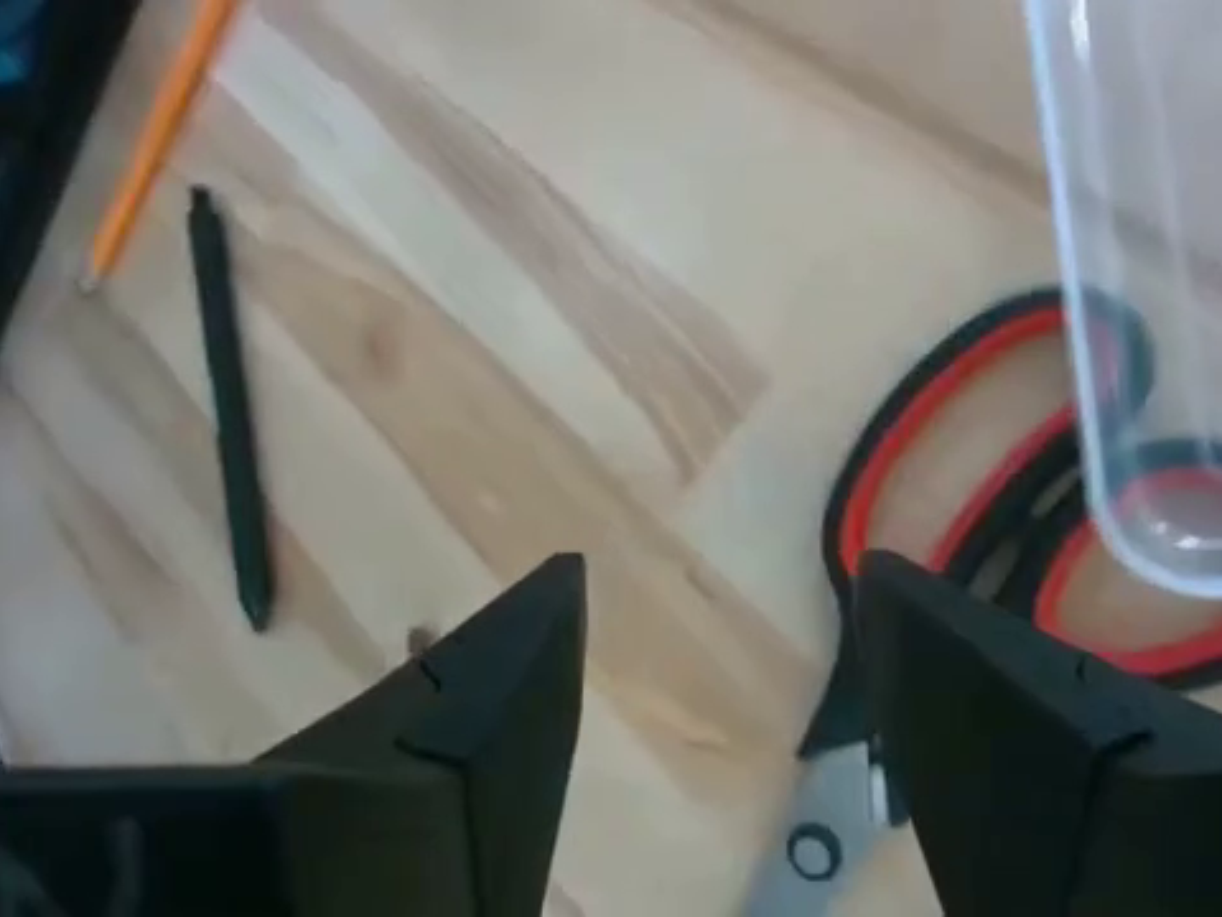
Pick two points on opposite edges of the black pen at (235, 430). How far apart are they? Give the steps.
Physical size ~ 14.7 cm
Edges: (202, 186), (262, 627)
Size in pixels = sqrt((262 - 202)**2 + (627 - 186)**2) = 445 px
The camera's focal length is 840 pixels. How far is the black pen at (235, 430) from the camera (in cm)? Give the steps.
Distance = focal length * physical size / size in pixels = 840 * 14.7 / 445 = 27.7 cm
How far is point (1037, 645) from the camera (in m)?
0.079
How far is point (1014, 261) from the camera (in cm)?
15.6
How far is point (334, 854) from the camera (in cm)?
3.7
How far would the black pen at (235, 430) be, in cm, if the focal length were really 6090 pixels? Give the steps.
Distance = focal length * physical size / size in pixels = 6090 * 14.7 / 445 = 201.2 cm
